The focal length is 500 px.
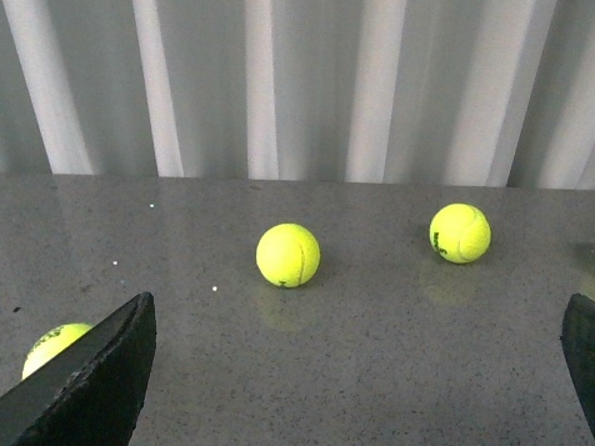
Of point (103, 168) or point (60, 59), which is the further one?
point (103, 168)

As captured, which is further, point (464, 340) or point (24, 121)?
point (24, 121)

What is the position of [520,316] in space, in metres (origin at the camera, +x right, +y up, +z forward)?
(0.230, -0.097, 0.510)

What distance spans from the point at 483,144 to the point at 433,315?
314 mm

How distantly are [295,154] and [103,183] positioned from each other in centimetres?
27.9

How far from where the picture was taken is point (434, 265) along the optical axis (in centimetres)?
57.9

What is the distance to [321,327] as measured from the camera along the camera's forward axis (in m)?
0.49

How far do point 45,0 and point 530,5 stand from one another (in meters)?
0.59

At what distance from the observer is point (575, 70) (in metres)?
0.66

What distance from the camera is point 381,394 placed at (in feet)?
1.39

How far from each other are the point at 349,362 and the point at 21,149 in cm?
61.1

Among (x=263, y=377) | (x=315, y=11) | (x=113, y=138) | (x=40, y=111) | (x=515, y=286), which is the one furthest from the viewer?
(x=113, y=138)

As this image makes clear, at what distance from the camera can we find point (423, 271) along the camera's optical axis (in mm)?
569

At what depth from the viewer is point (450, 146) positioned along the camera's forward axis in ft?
2.39

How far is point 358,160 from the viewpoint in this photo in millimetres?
730

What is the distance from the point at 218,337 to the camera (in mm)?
473

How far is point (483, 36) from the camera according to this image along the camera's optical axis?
25.03 inches

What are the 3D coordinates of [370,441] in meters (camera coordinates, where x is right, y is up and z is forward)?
(0.056, -0.168, 0.386)

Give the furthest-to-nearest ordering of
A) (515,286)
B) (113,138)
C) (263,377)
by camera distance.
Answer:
(113,138), (515,286), (263,377)

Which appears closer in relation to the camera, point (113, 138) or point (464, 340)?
point (464, 340)

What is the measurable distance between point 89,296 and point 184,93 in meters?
0.30

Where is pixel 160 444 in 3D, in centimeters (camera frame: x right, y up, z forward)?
(-10.3, -16.6, 38.0)

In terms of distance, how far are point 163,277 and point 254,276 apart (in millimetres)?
98
